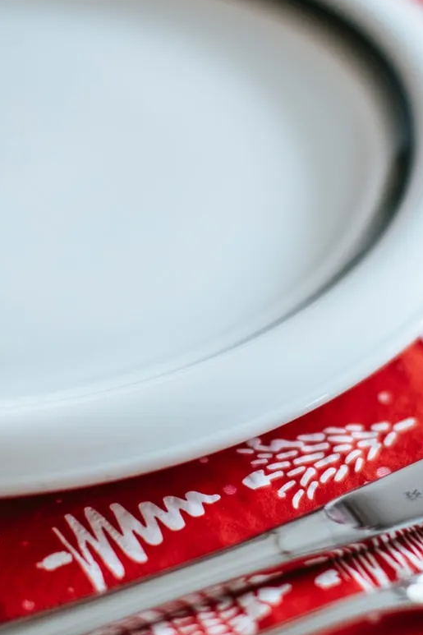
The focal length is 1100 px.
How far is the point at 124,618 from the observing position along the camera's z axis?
12.4 inches

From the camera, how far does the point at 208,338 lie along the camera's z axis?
383 millimetres

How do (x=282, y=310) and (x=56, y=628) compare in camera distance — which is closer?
(x=56, y=628)

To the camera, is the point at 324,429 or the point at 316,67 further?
the point at 316,67

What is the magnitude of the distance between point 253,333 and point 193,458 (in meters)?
0.06

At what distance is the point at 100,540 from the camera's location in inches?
14.3

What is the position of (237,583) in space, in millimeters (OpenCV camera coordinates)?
(8, 82, 338)

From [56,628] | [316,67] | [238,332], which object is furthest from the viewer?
[316,67]

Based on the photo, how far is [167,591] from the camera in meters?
0.32

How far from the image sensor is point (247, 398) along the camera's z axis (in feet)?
1.13

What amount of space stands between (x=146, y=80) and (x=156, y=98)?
17mm

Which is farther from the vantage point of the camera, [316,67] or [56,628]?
[316,67]

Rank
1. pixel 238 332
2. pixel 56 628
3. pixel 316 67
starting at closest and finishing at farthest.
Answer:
1. pixel 56 628
2. pixel 238 332
3. pixel 316 67

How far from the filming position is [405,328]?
0.37 meters

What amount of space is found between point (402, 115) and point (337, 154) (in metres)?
0.03

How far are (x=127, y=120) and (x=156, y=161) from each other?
0.03 m

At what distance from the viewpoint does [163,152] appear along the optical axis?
0.47m

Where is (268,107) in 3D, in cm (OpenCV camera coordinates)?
(3, -9, 49)

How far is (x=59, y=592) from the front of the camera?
0.35 metres

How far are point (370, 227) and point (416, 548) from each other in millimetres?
127

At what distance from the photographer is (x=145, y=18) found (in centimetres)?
55

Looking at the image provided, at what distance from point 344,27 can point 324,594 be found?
0.28 metres

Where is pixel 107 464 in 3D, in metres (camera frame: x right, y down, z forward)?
(-0.03, 0.04, 0.33)
